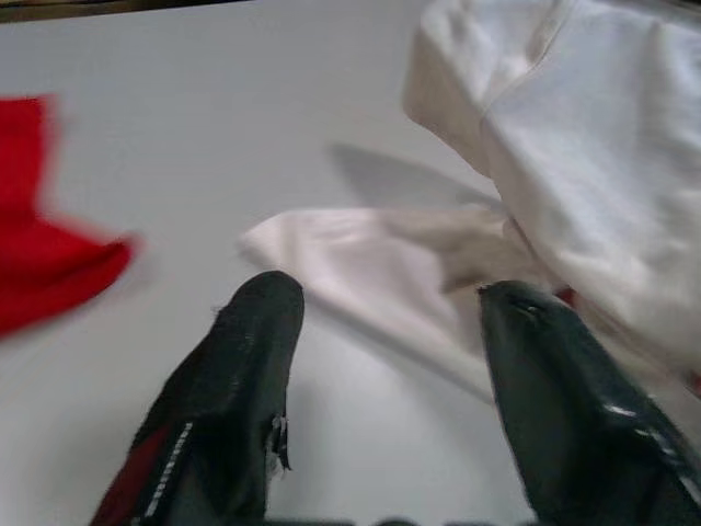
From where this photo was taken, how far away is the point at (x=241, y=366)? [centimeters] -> 6.3 cm.
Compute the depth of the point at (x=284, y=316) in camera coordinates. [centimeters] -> I'd say 8.3 cm.
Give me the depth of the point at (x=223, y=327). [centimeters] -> Its depth is about 7.2 cm.
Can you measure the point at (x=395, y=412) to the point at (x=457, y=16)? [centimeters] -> Looks like 20.6 cm.
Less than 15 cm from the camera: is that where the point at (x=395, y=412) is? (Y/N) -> N
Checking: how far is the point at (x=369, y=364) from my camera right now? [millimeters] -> It's roughly 235 mm from the lens.
